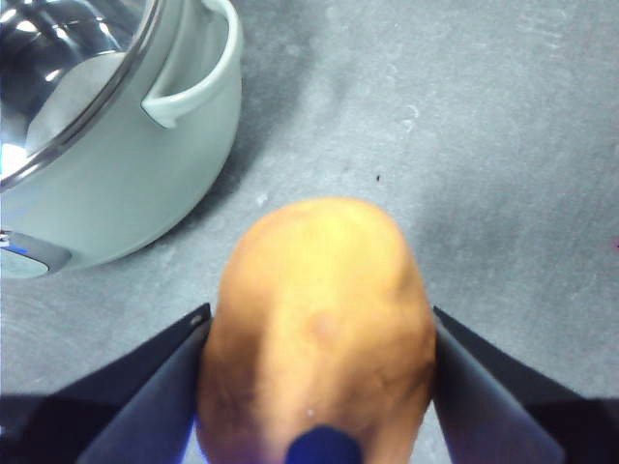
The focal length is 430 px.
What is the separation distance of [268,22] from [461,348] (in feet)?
1.113

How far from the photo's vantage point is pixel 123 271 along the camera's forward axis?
324 millimetres

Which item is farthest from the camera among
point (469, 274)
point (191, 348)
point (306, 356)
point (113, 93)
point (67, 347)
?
point (67, 347)

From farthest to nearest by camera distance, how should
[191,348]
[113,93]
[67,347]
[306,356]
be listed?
[67,347], [113,93], [191,348], [306,356]

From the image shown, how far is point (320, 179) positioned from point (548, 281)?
0.546ft

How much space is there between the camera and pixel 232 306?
0.098m

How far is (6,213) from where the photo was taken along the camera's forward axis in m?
0.211

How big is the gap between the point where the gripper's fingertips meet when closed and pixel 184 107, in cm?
13.6

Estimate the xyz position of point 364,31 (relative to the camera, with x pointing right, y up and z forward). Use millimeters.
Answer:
(37, 159, 348)

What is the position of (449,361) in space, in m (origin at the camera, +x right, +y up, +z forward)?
(0.032, -0.032, 0.106)

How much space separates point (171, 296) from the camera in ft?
1.030

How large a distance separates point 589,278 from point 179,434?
0.268 meters

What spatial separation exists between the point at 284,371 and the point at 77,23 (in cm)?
35.4

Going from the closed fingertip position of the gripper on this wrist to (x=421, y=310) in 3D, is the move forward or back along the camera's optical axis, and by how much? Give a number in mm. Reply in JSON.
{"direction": "back", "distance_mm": 30}

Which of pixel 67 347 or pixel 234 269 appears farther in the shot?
pixel 67 347

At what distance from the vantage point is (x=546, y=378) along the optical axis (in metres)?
0.090

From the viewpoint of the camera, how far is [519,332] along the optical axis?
0.899 feet

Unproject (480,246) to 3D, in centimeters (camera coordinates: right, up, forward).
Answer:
(10.8, -1.0, 29.1)

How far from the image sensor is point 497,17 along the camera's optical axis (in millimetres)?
333

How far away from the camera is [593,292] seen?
273 millimetres

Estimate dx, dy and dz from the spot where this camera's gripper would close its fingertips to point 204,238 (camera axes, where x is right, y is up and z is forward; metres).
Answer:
(-0.083, 0.020, 0.189)

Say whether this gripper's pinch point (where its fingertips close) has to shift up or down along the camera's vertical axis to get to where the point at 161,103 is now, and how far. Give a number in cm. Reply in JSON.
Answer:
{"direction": "up", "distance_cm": 8.8}

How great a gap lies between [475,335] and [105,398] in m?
0.084

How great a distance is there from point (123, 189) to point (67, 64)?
0.179 m

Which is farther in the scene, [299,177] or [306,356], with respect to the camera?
[299,177]

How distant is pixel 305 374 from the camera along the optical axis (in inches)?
3.28

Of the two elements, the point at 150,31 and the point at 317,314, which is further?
the point at 150,31
